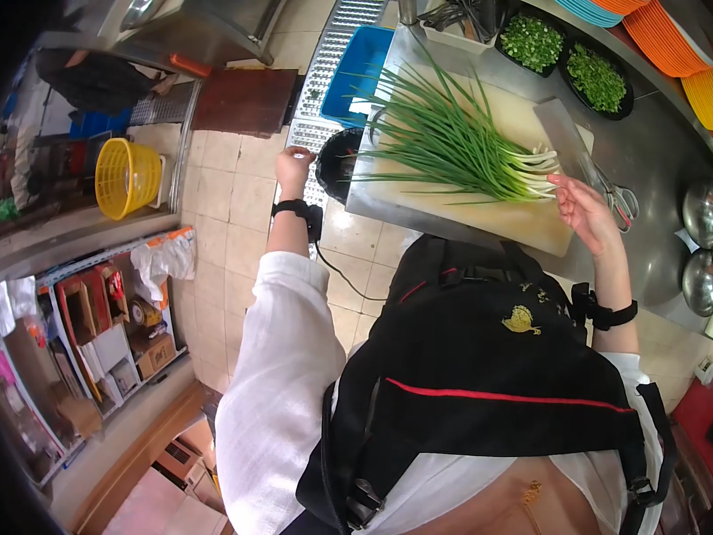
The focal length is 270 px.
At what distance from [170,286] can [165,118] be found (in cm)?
122.9

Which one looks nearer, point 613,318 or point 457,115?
point 613,318

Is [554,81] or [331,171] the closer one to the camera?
[554,81]

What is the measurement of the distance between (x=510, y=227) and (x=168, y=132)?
6.756ft

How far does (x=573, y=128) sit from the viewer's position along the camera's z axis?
1.204ft

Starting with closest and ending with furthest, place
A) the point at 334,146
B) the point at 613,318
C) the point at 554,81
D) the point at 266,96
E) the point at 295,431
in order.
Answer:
1. the point at 295,431
2. the point at 613,318
3. the point at 554,81
4. the point at 334,146
5. the point at 266,96

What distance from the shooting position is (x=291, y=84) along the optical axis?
1.180 meters

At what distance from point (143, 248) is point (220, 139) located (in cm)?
74.7

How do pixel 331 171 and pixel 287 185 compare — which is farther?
pixel 331 171

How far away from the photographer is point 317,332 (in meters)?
0.292

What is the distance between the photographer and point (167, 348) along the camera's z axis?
5.014 feet

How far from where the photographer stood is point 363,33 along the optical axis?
0.804 meters

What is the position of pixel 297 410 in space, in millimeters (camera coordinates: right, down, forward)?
(-41, 95, 161)

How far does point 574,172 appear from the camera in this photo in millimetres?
396

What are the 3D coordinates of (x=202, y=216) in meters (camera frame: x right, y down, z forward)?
(-0.975, -0.311, 1.493)

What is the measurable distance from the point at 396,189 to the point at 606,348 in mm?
463

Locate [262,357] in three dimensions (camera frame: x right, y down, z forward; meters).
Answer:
(-0.085, 0.079, 0.223)

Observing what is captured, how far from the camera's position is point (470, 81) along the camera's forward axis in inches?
15.85

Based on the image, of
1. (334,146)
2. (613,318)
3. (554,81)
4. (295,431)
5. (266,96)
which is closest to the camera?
(295,431)

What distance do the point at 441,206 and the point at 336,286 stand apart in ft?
3.358

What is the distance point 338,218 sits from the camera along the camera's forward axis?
4.535ft

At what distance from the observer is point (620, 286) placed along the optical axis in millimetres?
237

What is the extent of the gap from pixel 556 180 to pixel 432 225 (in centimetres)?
27.1
